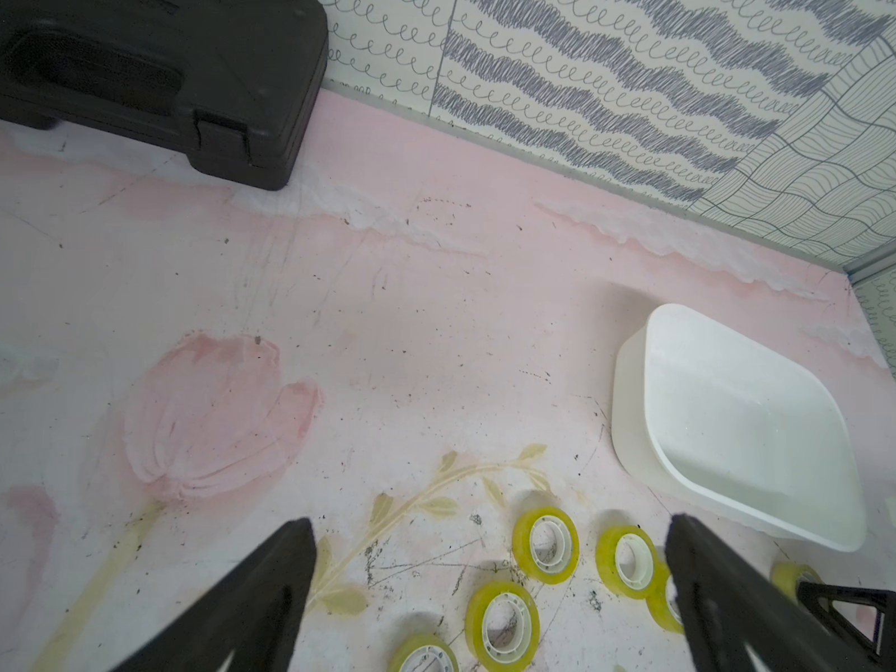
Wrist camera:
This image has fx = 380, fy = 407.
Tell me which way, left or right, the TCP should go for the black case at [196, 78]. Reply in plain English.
To reach the black case, the hand has to go left.
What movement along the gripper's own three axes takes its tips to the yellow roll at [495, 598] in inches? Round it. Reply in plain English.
To land the fingertips on the yellow roll at [495, 598], translate the gripper 0 in to the right, 7 in down and 3 in forward.
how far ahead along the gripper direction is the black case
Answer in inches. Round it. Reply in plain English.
The black case lies ahead of the gripper tips, along the gripper axis, by 10 in.
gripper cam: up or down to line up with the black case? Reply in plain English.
Going by the hand-eye camera, the hand must shift toward the black case up.
